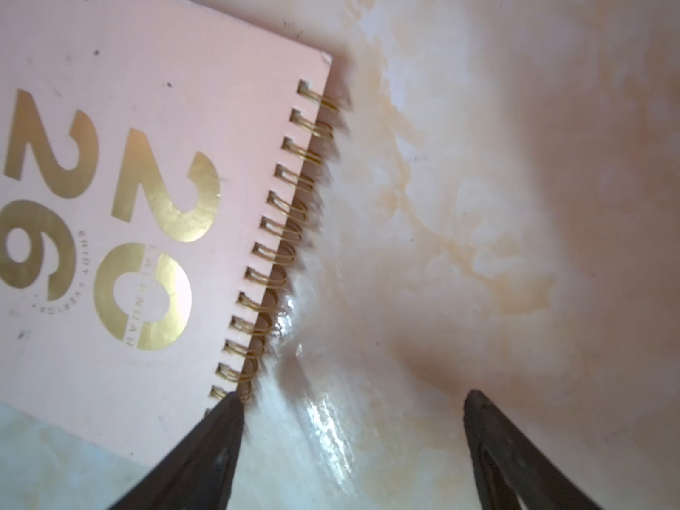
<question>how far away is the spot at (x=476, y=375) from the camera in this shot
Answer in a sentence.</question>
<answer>Looking through the camera, the spot at (x=476, y=375) is about 10.1 centimeters away.</answer>
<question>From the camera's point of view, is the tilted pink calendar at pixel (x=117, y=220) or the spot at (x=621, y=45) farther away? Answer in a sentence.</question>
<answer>Measured from the camera, the farther of the spot at (x=621, y=45) and the tilted pink calendar at pixel (x=117, y=220) is the tilted pink calendar at pixel (x=117, y=220).</answer>
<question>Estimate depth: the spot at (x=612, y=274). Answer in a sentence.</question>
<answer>The spot at (x=612, y=274) sits 9.0 centimeters from the camera.</answer>
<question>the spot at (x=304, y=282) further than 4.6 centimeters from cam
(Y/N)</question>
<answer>Y</answer>
